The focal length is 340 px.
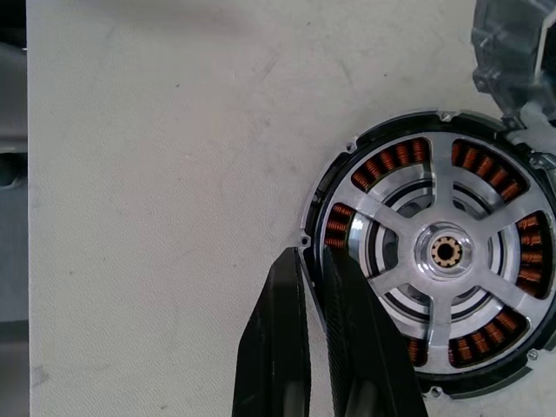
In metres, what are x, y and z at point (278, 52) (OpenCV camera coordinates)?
(0.002, -0.066, 0.146)

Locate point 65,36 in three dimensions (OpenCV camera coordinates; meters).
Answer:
(-0.084, -0.070, 0.139)

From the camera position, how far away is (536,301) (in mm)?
103

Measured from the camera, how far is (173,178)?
13.7cm

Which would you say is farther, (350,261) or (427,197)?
(427,197)

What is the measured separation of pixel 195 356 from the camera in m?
0.128

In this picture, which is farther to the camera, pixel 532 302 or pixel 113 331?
pixel 113 331

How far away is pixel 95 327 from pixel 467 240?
13.2 cm

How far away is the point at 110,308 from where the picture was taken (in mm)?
129

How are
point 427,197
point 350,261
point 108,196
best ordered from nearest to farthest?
point 350,261 → point 427,197 → point 108,196

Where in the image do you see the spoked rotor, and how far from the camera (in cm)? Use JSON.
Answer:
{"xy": [443, 254], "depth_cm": 10.4}

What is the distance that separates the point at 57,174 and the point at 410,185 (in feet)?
0.429

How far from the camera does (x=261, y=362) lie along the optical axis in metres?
0.064

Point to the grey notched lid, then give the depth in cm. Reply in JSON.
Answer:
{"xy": [518, 49], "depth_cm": 8.2}

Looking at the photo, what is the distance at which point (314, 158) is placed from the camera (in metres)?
0.142

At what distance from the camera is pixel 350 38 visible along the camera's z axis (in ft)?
0.492

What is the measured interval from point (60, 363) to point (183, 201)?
0.242ft

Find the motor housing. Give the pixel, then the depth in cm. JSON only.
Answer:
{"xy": [393, 158], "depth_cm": 11.2}

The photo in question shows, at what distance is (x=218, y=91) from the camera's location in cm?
14.2

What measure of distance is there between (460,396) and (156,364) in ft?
0.336
